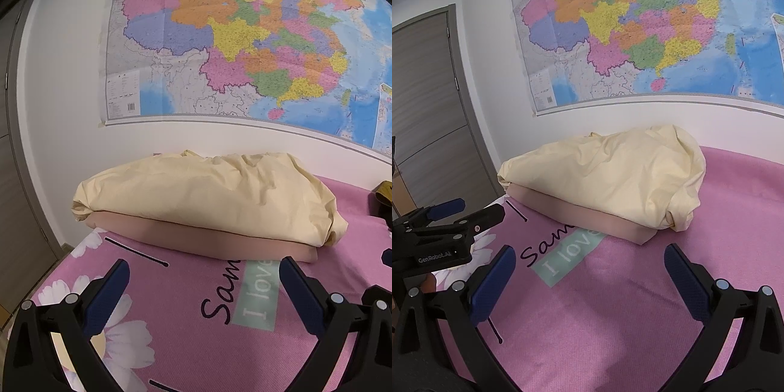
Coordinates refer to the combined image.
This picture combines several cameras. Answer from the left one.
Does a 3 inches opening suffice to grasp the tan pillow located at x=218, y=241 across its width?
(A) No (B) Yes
(B) Yes
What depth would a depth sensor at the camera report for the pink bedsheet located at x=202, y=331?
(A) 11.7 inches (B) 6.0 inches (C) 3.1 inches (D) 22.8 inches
(B) 6.0 inches
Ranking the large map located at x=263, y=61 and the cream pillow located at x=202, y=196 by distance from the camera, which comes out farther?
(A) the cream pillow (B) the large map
(B) the large map
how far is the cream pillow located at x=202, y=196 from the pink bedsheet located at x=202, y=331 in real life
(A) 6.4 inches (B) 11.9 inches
(A) 6.4 inches
